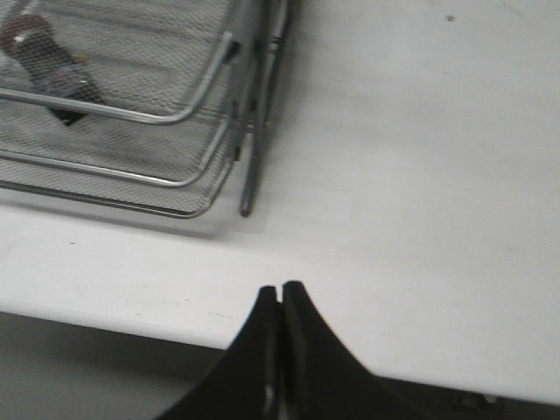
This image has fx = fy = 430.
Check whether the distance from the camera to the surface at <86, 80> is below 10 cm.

No

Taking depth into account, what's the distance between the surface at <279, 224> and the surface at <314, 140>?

9.6 cm

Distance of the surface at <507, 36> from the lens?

49.0 cm

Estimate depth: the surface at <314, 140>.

43.2 cm

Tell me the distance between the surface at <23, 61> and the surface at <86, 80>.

4.6 cm

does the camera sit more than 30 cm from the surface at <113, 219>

Yes

